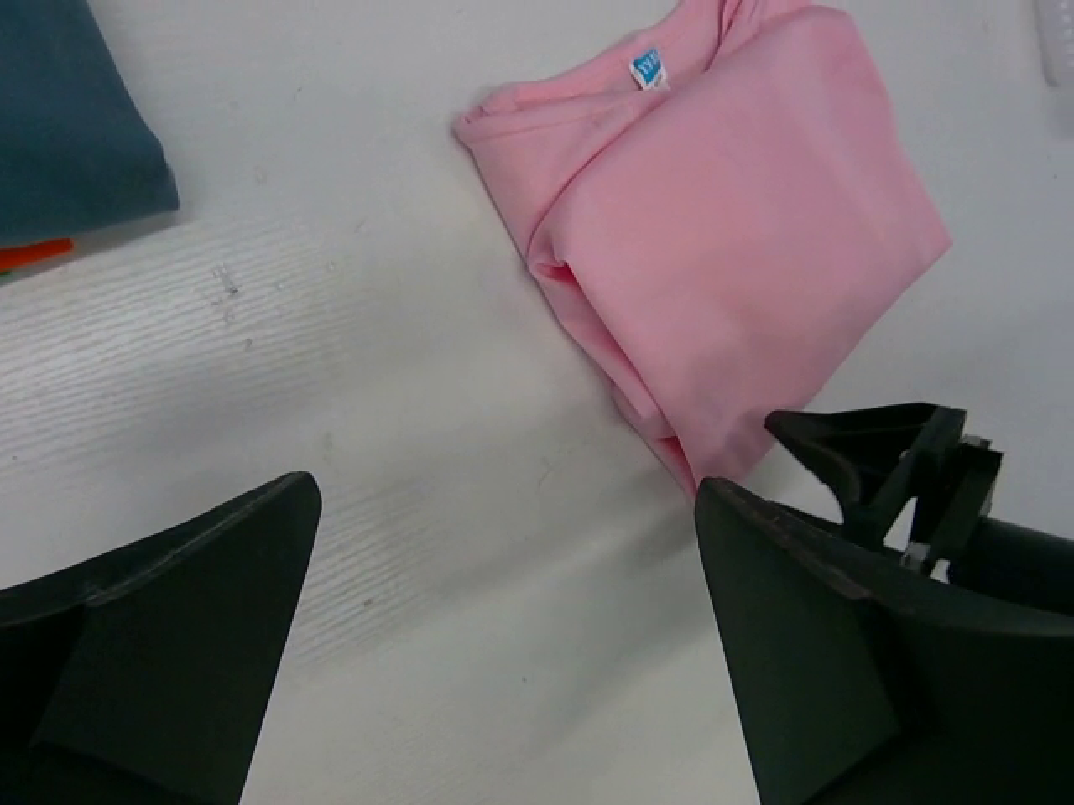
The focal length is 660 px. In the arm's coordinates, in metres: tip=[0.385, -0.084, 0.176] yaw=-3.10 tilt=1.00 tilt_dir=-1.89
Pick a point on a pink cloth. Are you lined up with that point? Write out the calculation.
Pink cloth: at (717, 227)
Where the gripper would land if lowered straight down: (350, 457)
Error right in the picture ≈ 0.175 m
Error up in the picture ≈ 0.116 m
Picture right, in the arm's axes = (cos(yaw), sin(yaw)) = (cos(-3.10), sin(-3.10)) = (-0.999, -0.042)
Picture up, in the arm's axes = (-sin(yaw), cos(yaw)) = (0.042, -0.999)
Move = error right × picture right + error up × picture up = 0.175 × (-0.999, -0.042) + 0.116 × (0.042, -0.999) = (-0.170, -0.123) m
New position = tip + move = (0.385, -0.084) + (-0.170, -0.123) = (0.215, -0.207) m
Distance to move = √((-0.170)² + (-0.123)²) = 0.210 m
Lined up (within 0.02 m)? 0.210 ≥ 0.02, so no
